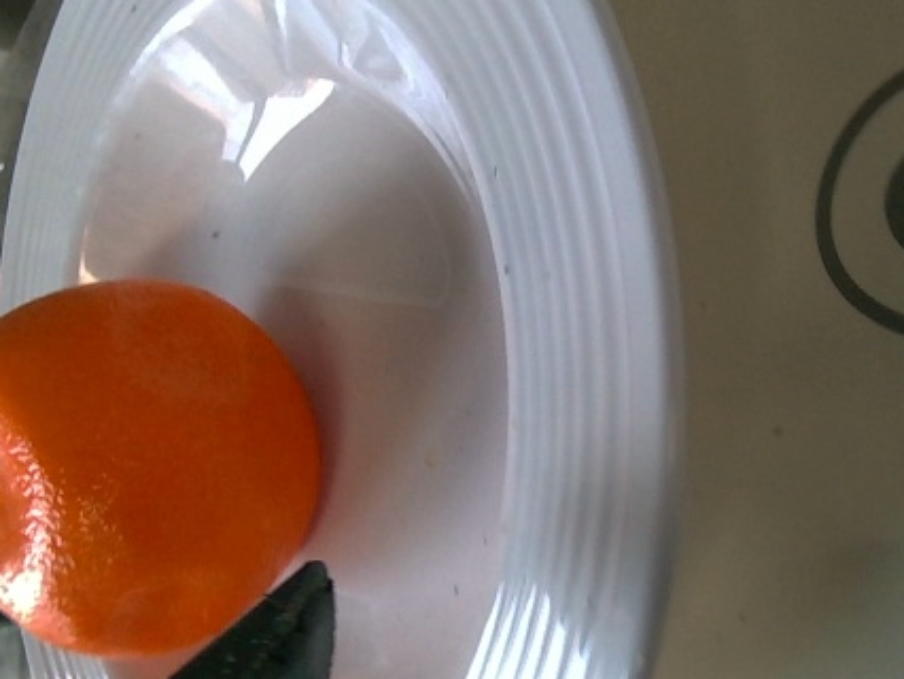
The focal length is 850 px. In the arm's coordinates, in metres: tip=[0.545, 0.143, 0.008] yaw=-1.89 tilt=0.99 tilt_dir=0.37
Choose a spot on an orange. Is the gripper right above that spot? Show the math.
Orange: at (128, 438)
Going straight down, the gripper lands at: (627, 589)
Gap right in the image ≈ -0.092 m
Gap up in the image ≈ 0.022 m
Image right, in the arm's axes = (cos(yaw), sin(yaw)) = (cos(-1.89), sin(-1.89)) = (-0.314, -0.949)
Image up, in the arm's axes = (-sin(yaw), cos(yaw)) = (0.949, -0.314)
Move = gap right * image right + gap up * image up = -0.092 * (-0.314, -0.949) + 0.022 * (0.949, -0.314) = (0.050, 0.080) m
Goal = tip + move = (0.545, 0.143) + (0.050, 0.080) = (0.595, 0.223) m
Length of the move = sqrt(0.050^2 + 0.080^2) = 0.094 m
Lined up (within 0.02 m)? 0.094 >= 0.02, so no
